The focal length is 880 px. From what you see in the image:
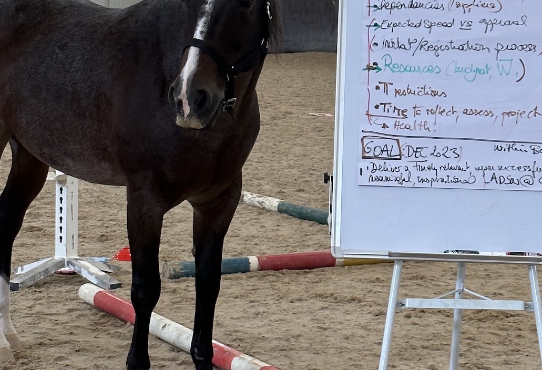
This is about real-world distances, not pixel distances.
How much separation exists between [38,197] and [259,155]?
2.31m

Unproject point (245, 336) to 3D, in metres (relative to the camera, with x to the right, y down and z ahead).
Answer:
(-0.11, 0.65, 3.87)

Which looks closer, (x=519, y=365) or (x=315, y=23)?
(x=519, y=365)

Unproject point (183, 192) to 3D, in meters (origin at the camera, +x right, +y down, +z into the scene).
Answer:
(-0.30, 0.03, 3.06)

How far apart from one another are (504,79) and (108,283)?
100 inches

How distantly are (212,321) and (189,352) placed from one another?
34 centimetres

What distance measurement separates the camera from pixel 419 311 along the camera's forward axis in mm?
4144

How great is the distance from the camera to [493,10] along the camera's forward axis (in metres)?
2.51

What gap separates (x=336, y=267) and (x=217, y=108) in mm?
2335

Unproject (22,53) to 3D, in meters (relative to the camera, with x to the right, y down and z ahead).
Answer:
(-1.00, -0.53, 3.59)

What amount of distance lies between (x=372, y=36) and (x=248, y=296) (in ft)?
7.18

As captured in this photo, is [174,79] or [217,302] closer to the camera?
[174,79]

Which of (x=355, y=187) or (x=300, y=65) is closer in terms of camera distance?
(x=355, y=187)

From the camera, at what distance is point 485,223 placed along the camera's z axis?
2.48m

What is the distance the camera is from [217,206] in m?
3.24

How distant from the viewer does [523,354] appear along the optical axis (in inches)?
140

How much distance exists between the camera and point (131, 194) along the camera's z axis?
3.10 m

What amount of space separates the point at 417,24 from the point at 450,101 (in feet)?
0.80

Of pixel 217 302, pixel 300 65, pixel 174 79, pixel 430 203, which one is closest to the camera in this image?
pixel 430 203

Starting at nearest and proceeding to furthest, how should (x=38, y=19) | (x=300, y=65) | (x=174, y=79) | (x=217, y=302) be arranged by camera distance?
(x=174, y=79), (x=38, y=19), (x=217, y=302), (x=300, y=65)

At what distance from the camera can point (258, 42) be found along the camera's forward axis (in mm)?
2895

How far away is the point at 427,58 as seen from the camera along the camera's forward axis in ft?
8.26

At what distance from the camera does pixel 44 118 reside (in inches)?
136
